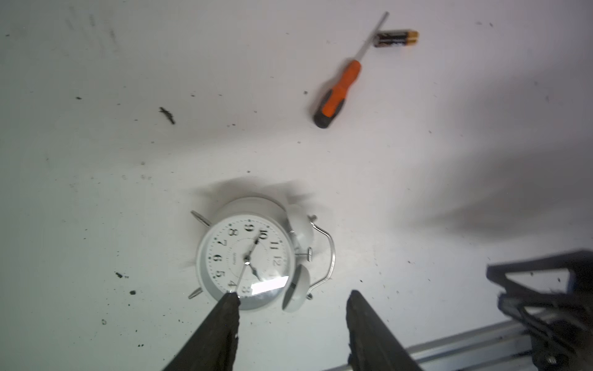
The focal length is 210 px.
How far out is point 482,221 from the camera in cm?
28.1

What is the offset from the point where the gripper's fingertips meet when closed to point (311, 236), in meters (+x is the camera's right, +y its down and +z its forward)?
(0.021, 0.004, 0.132)

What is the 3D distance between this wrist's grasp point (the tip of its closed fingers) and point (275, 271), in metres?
0.133

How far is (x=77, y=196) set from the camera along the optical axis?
0.823 feet

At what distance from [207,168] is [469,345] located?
1.393ft

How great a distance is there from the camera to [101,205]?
253 millimetres

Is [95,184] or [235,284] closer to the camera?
[235,284]

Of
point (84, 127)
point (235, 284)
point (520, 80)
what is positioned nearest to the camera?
point (235, 284)

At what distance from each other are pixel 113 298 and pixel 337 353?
0.980 feet

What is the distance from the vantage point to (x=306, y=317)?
0.905ft

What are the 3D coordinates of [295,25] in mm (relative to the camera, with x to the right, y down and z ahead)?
(3, -179, 252)

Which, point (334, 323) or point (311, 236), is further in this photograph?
point (334, 323)

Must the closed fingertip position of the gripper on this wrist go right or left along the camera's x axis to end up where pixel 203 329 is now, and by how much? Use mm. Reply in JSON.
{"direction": "left", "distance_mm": 31}

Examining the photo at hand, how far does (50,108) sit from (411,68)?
439 mm

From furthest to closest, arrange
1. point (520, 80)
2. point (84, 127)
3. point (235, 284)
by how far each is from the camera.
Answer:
1. point (520, 80)
2. point (84, 127)
3. point (235, 284)

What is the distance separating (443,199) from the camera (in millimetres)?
276

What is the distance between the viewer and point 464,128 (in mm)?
271

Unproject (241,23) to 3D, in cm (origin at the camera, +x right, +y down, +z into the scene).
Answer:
(-6.2, -17.8, 24.9)

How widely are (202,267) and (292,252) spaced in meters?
0.095

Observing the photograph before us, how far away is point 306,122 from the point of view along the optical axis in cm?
26.0

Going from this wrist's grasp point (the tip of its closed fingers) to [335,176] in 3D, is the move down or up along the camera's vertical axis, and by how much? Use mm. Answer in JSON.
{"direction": "up", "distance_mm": 58}

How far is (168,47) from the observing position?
246 mm

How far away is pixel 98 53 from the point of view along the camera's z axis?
0.795ft

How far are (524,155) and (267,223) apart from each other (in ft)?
1.156

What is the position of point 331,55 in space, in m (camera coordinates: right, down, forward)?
(0.048, -0.147, 0.257)

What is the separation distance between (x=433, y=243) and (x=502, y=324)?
0.156 m
